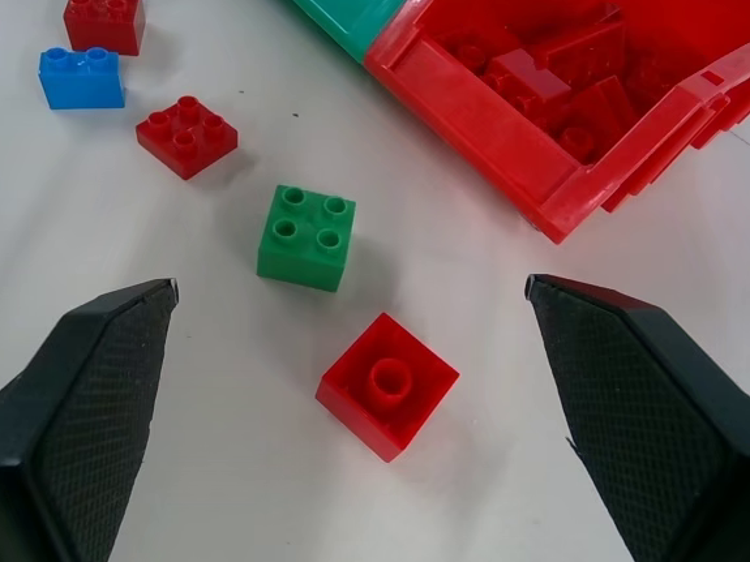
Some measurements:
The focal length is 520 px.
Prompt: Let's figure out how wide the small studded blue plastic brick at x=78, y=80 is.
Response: around 0.032 m

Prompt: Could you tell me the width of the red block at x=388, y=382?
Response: around 0.032 m

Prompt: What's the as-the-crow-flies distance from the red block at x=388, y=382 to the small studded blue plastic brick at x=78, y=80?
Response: around 0.182 m

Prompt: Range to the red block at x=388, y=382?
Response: around 0.162 m

